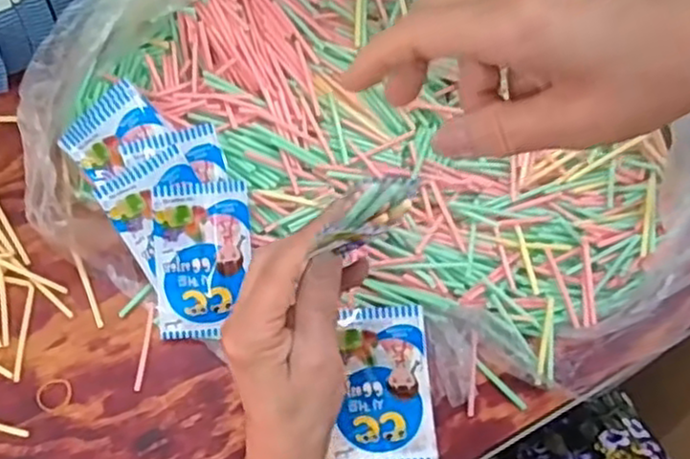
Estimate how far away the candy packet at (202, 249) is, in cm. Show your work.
Endpoints: (200, 183), (205, 339)
Real span: about 10.5 cm
Span in pixels = sqrt((205 - 200)^2 + (339 - 183)^2) = 156 px
Focal length: about 700 px
Distance from the camera = focal length * real span / span in pixels = 700 * 10.5 / 156 = 47.1 cm
